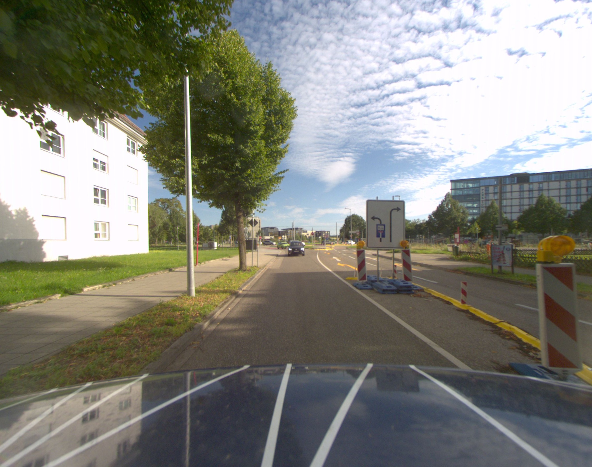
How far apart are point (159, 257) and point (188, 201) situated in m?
15.2

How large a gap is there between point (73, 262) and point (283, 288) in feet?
46.4

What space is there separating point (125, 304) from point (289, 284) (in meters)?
5.54

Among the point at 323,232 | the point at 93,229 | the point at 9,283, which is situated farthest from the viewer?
the point at 323,232

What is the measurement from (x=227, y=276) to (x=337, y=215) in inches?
224

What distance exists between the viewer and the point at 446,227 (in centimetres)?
6494

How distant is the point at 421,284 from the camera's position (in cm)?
902

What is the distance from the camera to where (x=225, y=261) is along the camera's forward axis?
1843cm

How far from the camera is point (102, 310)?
5.34 metres

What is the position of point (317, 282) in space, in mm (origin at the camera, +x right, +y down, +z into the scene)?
(871, 2030, 9806)

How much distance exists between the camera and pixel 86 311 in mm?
5200

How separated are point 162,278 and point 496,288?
12.6 meters

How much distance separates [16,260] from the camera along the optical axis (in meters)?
12.4

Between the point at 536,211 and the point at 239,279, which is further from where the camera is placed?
the point at 536,211

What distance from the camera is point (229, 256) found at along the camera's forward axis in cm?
2199

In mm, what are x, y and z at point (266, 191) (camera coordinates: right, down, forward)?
(-1347, -1858, 10881)

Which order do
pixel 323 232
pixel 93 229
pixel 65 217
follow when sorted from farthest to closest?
pixel 323 232
pixel 93 229
pixel 65 217

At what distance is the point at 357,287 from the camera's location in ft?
26.3

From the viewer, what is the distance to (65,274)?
933cm

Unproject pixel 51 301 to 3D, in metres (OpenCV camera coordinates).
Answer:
(-5.98, 1.66, 5.58)

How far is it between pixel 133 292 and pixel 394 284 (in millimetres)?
9118

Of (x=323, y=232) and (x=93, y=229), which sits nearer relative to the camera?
(x=93, y=229)

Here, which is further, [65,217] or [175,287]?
[65,217]
